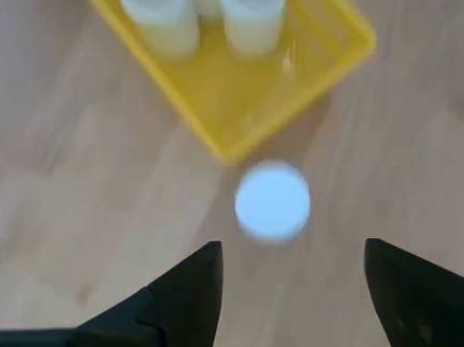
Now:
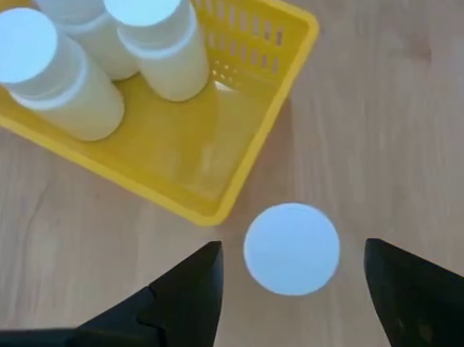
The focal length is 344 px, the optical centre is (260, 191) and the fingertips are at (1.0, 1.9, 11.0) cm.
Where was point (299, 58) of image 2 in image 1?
[348, 63]
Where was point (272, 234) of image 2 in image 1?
[263, 191]
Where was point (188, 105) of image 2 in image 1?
[249, 62]
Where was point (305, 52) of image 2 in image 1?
[356, 60]
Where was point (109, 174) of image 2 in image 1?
[164, 85]
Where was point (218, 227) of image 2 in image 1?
[228, 169]
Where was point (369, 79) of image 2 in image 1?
[403, 108]
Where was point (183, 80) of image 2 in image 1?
[253, 41]
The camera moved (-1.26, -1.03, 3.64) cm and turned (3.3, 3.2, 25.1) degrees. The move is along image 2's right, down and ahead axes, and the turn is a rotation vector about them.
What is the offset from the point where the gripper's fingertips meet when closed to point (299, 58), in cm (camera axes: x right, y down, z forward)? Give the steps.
In image 1: (348, 63)
Lens distortion: small
Corrected for the turn = (348, 63) rotated by (-3.3, -3.2, -25.1) degrees = (270, 65)
Disparity in x = 270 − 299 = -29 px
Pixels from centre = 270 − 260 = 10 px
Depth = (focal length × move right − pixels from centre × move ahead) ÷ disparity = (344 × (-1.26) − 10 × 3.64) ÷ (-29) = (-433.44 − 36.4) ÷ (-29) = -469.84 ÷ (-29) = 16.2 cm
Right of the camera = (x − centre x) × depth ÷ focal length = (299 − 260) × 16.2 ÷ 344 = 1.8 cm
Down from the camera = (y − centre y) × depth ÷ focal length = (58 − 191) × 16.2 ÷ 344 = -6.3 cm
Offset = (right, down, depth) − fingertips = (1.8, -6.3, 16.2) − (1.0, 1.9, 11.0) = (0.8, -8.2, 5.2) cm
Is that point where the fingertips would close? no
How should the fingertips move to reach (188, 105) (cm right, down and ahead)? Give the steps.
In image 1: (249, 62)
Lens distortion: small
Corrected for the turn = (249, 62) rotated by (-3.3, -3.2, -25.1) degrees = (182, 103)
Disparity in x = 182 − 188 = -6 px, too small to triangulate
Depth ≈ 21.6 cm
Right of the camera = (x − centre x) × depth ÷ focal length = (188 − 260) × 21.6 ÷ 344 = -4.5 cm
Down from the camera = (y − centre y) × depth ÷ focal length = (105 − 191) × 21.6 ÷ 344 = -5.4 cm
Offset = (right, down, depth) − fingertips = (-4.5, -5.4, 21.6) − (1.0, 1.9, 11.0) = (-5.5, -7.3, 10.6) cm
Is that point where the fingertips would close? no
